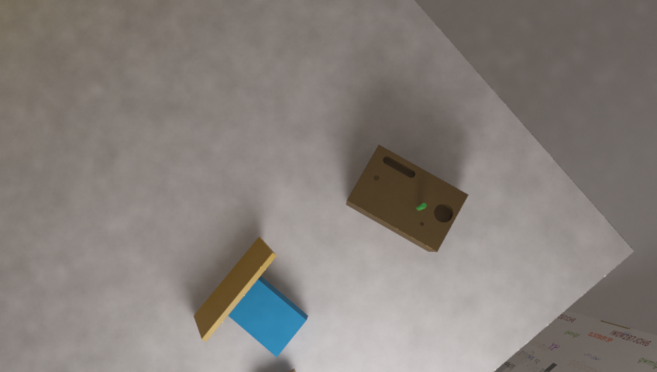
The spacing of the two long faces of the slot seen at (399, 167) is 0.012 m.
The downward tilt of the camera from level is 83 degrees.
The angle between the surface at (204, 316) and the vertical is 32 degrees.
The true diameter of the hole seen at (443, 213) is 0.028 m.
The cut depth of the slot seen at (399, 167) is 0.017 m.
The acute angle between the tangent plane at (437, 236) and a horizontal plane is 0 degrees.
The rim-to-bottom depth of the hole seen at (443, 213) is 0.019 m.
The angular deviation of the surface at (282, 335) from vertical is 90 degrees.
